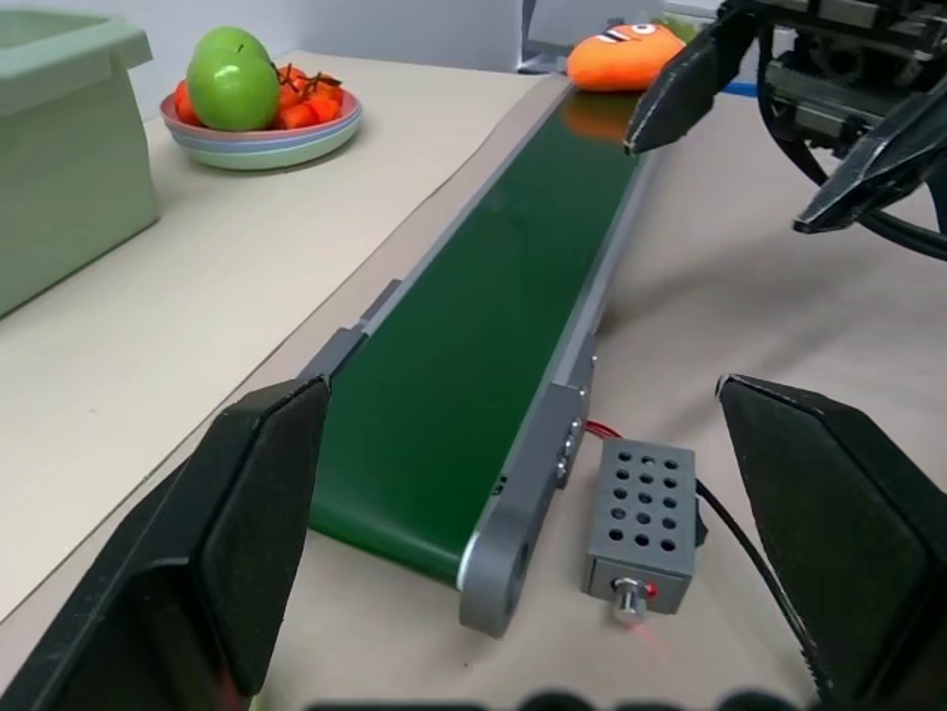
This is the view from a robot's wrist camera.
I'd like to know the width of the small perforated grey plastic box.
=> approximately 3.8 centimeters
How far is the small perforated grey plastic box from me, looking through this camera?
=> approximately 22.2 centimeters
